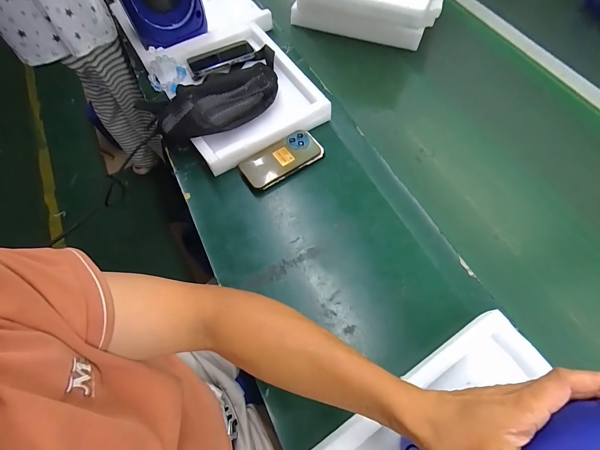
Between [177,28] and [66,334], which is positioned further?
[177,28]

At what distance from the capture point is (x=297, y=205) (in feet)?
1.798

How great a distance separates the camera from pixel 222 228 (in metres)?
0.536

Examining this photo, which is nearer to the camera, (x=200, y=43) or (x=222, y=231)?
(x=222, y=231)

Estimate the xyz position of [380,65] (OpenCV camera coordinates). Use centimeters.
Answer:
(20.4, -40.7, 73.5)

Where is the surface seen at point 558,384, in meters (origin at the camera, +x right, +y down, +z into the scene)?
(0.193, 0.119, 0.215)

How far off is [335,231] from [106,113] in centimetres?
111.7

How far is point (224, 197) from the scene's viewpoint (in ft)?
1.867

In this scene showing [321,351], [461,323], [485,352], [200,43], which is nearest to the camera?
[321,351]

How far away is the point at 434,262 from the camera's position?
0.505 m

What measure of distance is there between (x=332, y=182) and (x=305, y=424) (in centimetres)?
39.9

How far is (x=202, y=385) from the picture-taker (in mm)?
447

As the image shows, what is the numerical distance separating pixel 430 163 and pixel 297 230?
1.045 ft

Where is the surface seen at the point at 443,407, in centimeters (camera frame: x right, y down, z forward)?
(11.7, 14.9, 23.6)

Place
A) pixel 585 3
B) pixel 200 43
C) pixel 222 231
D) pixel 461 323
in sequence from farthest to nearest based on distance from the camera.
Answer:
pixel 585 3 → pixel 200 43 → pixel 222 231 → pixel 461 323

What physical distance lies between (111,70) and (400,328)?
3.529 feet

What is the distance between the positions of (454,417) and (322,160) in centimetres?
46.8

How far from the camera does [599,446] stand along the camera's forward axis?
0.192 meters

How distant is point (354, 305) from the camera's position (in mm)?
475

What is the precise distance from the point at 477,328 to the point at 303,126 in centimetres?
46.9

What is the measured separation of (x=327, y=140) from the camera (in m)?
0.616

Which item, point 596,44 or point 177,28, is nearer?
point 177,28

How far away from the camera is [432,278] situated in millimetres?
492
